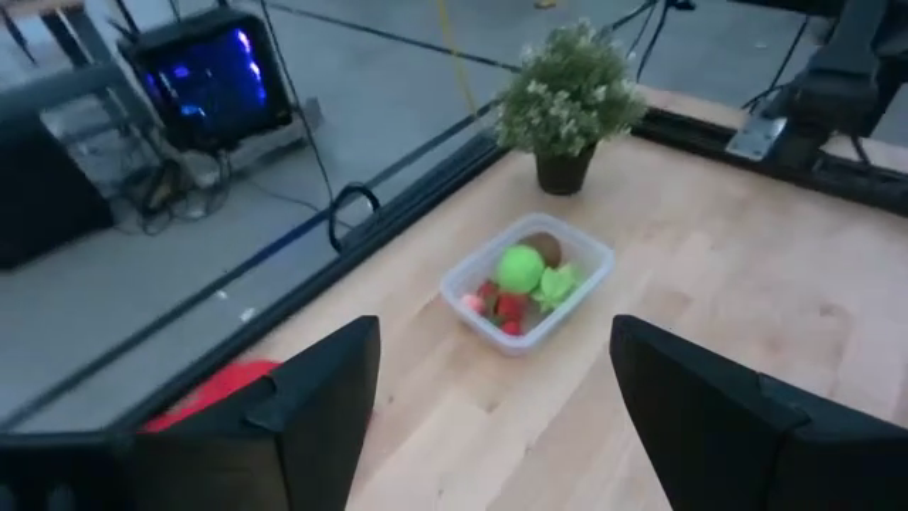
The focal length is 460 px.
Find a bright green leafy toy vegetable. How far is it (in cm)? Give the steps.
Location: (559, 281)
Edge pixels: (543, 274), (567, 298)
Size in pixels = √((567 - 543)² + (298 - 274)²) = 34 px
Physical size ≈ 3.5 cm
Distance = focal length × physical size / size in pixels = 460 × 3.5 / 34 = 47.4 cm
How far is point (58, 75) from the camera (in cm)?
167.4
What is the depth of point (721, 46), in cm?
274.1
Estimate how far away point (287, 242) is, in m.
1.819
